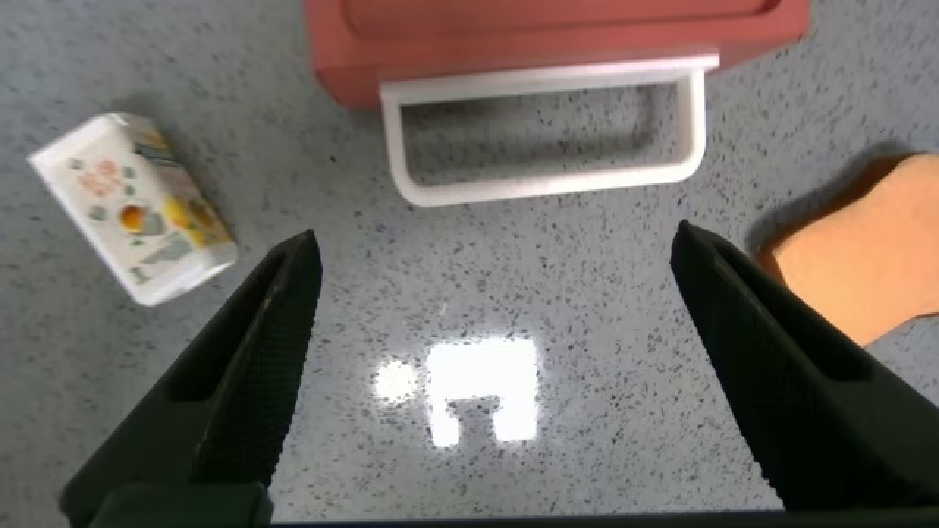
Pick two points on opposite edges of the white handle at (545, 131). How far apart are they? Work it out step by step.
True span ≈ 14.7 cm
Edges: (388, 146), (703, 117)
Span in pixels = √((703 − 388)² + (146 − 117)²) = 316 px
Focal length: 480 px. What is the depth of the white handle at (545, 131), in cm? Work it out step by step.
Distance = focal length × true span ÷ span in pixels = 480 × 14.7 ÷ 316 = 22.3 cm
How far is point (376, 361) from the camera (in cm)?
26.7
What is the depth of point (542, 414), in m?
0.280
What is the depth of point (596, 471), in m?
0.288
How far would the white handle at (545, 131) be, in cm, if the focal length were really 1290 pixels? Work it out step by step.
Distance = focal length × true span ÷ span in pixels = 1290 × 14.7 ÷ 316 = 60.0 cm
